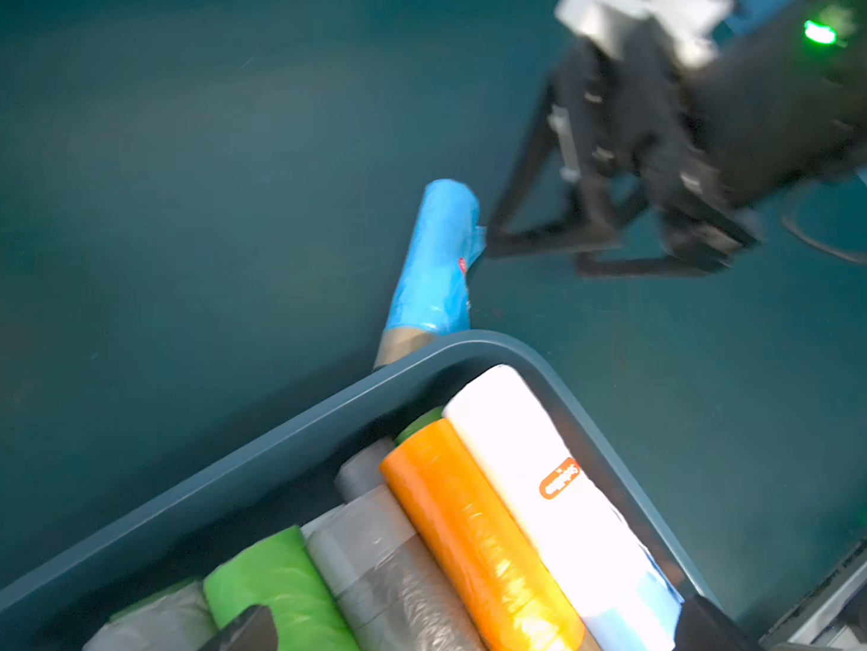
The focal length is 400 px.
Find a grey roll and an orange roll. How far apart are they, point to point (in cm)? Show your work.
Grey roll: pixel (397, 600), depth ≈ 17.0 cm
Orange roll: pixel (544, 647), depth ≈ 17.5 cm
Offset across the image ≈ 6.7 cm
Depth offset = 17.5 - 17.0 = 0.5 cm
Distance = sqrt(offset across the image^2 + depth offset^2) = sqrt(6.7^2 + 0.5^2) = 6.7 cm
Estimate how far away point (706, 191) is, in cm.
14.0
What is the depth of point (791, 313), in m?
0.368
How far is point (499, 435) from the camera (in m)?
0.197
